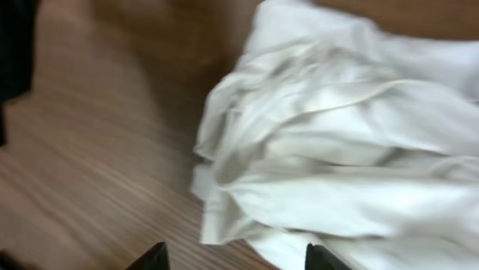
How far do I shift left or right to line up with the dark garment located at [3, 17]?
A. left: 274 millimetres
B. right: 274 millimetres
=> A.
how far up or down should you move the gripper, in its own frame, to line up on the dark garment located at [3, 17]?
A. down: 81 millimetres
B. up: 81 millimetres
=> B.
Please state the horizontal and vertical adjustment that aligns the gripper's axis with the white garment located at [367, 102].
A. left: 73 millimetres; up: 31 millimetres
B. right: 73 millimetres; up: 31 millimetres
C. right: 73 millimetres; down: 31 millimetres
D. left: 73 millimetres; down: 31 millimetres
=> B.
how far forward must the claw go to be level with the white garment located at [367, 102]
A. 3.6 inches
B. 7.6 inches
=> A.
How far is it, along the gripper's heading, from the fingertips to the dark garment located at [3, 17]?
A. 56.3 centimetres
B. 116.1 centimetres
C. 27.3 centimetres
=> C.
